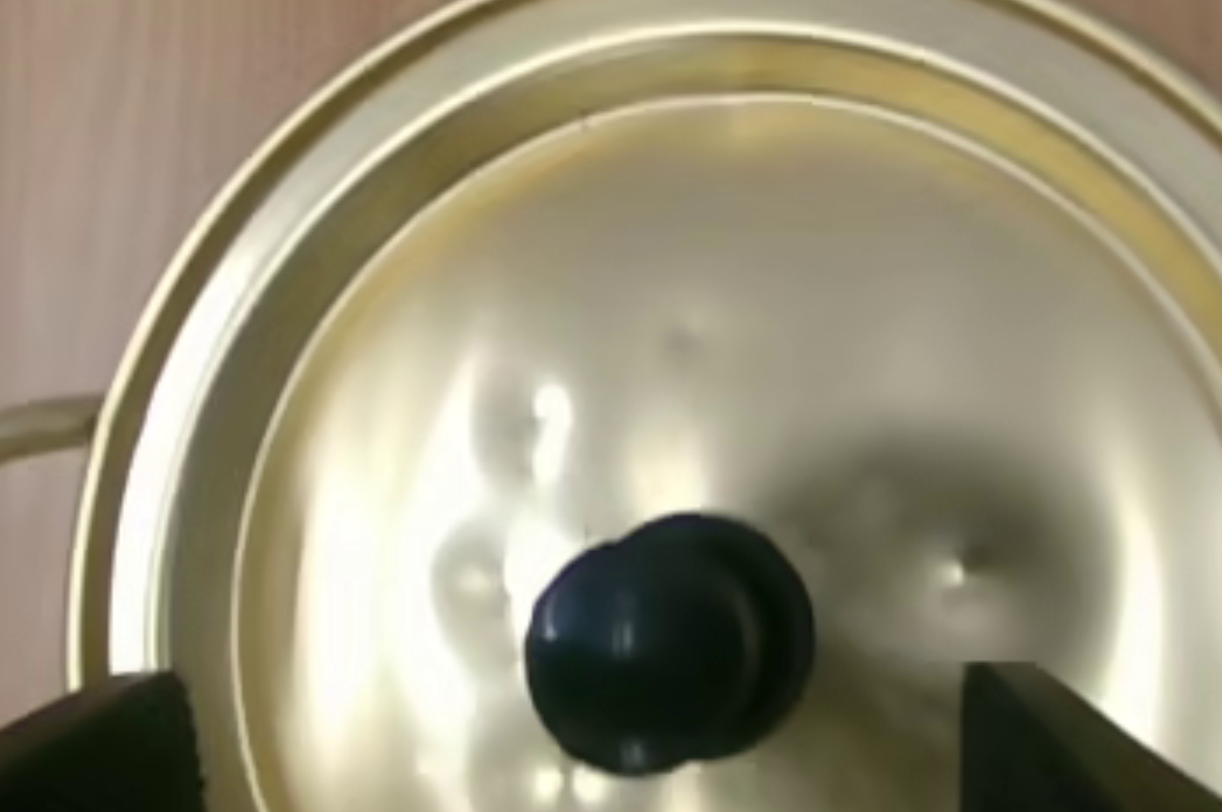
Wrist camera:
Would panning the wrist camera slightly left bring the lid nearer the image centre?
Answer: no
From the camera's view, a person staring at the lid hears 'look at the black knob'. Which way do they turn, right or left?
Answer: left
